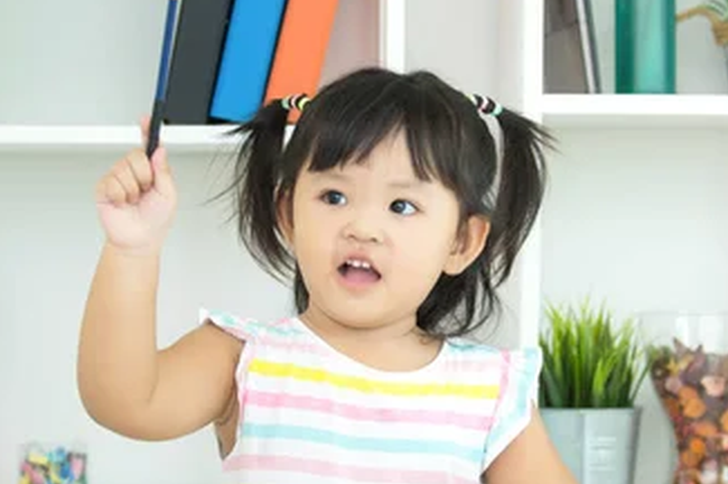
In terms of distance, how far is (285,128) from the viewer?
164 centimetres

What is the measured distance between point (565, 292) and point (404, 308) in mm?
710

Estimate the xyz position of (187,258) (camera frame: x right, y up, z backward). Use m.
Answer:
(-0.22, -0.02, -2.14)

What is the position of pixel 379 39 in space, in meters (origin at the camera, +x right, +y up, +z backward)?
(0.02, 0.23, -1.94)

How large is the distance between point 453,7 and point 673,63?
297mm

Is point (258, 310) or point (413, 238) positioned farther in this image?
point (258, 310)

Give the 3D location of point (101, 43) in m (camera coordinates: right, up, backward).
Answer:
(-0.32, 0.24, -2.13)

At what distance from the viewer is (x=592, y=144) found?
2.17 metres

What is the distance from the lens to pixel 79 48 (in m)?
2.13

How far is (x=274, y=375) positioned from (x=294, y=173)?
0.58 ft

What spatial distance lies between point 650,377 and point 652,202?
283mm

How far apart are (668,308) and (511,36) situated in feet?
1.42

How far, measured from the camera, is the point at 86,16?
2.13 metres

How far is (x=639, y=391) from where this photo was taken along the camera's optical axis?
2110mm

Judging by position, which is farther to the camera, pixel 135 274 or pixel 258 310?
pixel 258 310

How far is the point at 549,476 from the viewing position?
1.48 metres

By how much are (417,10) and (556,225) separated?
32 centimetres

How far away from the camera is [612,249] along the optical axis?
7.10ft

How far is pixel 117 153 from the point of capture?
207cm

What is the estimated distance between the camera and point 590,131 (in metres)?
2.17

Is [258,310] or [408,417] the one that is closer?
[408,417]
